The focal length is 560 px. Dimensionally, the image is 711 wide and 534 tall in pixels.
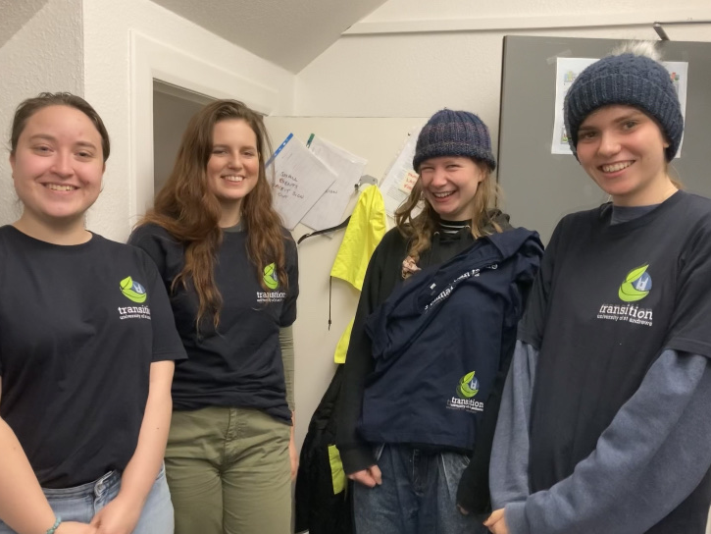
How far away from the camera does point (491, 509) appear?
1.07m

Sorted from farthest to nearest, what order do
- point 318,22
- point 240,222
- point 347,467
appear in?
1. point 318,22
2. point 240,222
3. point 347,467

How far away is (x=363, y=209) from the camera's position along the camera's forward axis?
2.20 m

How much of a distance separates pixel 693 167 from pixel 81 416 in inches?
82.3

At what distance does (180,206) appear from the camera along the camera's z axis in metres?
1.42

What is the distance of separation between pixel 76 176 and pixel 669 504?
1.13 m

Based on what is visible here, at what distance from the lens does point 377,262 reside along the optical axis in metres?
1.38

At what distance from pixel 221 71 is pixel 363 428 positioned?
131cm

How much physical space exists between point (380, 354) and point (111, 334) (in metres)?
0.57

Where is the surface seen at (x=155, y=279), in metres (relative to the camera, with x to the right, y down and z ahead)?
(-0.43, 0.03, 1.21)

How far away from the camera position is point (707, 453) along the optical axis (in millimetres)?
800

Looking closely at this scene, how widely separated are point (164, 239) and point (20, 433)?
21.5 inches

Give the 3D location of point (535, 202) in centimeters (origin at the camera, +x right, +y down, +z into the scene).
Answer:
(66, -24, 204)

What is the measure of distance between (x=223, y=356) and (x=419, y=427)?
1.64ft

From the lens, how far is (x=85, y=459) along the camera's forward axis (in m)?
1.00

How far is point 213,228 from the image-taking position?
4.64ft

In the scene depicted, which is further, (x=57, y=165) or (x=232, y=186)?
(x=232, y=186)

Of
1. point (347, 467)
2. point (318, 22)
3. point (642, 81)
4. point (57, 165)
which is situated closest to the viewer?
point (642, 81)

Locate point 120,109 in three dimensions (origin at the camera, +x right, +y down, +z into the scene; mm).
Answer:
(-606, -405, 1435)

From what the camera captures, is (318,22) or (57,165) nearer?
(57,165)

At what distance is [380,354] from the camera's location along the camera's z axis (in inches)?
50.0

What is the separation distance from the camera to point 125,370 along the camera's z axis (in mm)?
1060

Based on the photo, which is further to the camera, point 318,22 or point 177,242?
point 318,22
